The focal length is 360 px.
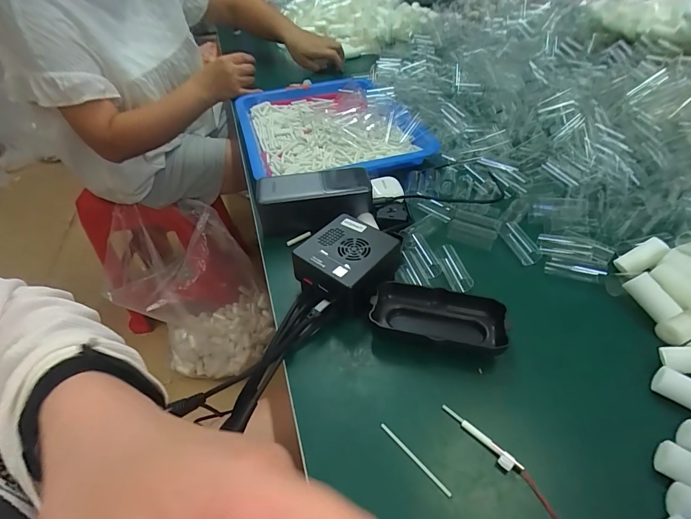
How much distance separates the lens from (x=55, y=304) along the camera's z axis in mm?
243

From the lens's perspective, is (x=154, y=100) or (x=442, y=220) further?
(x=154, y=100)

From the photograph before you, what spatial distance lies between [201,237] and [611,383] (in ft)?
2.553

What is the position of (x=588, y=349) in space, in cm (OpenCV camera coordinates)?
(20.5, 7.6, 30.2)

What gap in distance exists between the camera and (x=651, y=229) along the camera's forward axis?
0.385m

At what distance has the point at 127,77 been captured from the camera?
0.694 m

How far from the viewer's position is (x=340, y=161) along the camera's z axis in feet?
1.667

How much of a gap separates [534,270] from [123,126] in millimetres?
771

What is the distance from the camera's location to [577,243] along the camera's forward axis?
37.3 cm

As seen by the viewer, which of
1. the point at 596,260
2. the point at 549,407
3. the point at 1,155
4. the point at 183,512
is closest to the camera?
the point at 183,512

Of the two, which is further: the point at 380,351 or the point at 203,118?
the point at 203,118

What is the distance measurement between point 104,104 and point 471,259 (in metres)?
0.714

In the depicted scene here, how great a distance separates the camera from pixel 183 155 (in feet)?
2.842

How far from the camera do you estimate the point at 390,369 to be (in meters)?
0.295

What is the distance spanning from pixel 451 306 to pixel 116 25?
820 mm

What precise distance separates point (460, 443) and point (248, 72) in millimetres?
714

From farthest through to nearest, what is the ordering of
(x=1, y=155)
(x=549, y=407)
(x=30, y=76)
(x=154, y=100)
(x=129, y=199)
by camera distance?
(x=1, y=155) → (x=129, y=199) → (x=154, y=100) → (x=30, y=76) → (x=549, y=407)

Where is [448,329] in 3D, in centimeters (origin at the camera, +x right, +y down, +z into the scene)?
(9.2, 6.2, 31.8)

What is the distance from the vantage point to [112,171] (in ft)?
2.620

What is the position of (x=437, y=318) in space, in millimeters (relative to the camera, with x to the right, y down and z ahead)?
(84, 53, 324)

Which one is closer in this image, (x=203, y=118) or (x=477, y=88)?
(x=477, y=88)

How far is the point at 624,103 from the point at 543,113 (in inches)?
3.95

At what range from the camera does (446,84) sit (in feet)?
2.313
